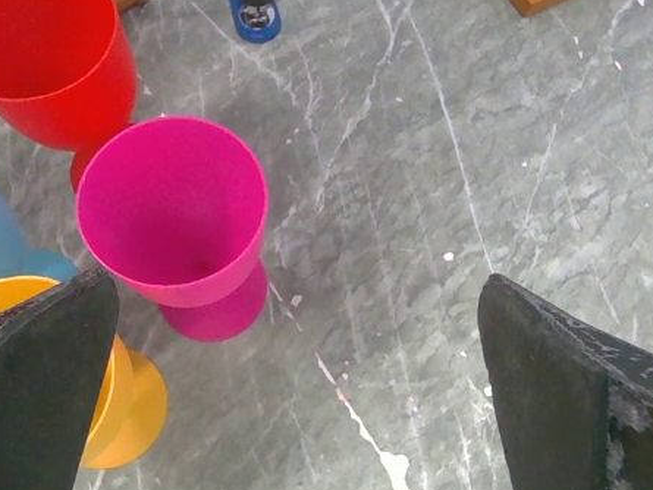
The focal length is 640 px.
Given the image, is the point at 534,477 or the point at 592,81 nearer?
the point at 534,477

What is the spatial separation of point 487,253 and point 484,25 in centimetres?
19.9

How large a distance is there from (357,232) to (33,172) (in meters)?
0.239

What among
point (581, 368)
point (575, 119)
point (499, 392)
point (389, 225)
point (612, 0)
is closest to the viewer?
point (581, 368)

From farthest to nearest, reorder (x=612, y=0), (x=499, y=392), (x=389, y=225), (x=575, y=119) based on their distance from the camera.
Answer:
1. (x=612, y=0)
2. (x=575, y=119)
3. (x=389, y=225)
4. (x=499, y=392)

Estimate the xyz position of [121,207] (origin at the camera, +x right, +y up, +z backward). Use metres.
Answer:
(-0.102, 0.019, -0.314)

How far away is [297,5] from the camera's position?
0.513 meters

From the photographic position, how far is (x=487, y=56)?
1.667 ft

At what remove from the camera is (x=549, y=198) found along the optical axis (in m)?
0.472

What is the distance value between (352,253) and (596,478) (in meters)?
0.363

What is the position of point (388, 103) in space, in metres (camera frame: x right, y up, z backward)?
(0.048, 0.111, -0.489)

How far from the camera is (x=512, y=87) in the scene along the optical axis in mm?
501

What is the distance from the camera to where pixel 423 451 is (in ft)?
1.352

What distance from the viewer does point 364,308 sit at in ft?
1.437

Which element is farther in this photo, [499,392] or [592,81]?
[592,81]

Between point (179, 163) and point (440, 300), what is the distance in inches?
8.36

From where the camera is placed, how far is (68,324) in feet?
0.403

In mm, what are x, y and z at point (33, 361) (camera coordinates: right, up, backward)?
(-50, -20, -108)

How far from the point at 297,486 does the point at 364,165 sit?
0.741 ft

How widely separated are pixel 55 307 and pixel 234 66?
40.4 cm

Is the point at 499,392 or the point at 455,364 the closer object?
the point at 499,392

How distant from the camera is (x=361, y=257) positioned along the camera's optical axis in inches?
17.69

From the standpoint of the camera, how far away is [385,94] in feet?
1.612
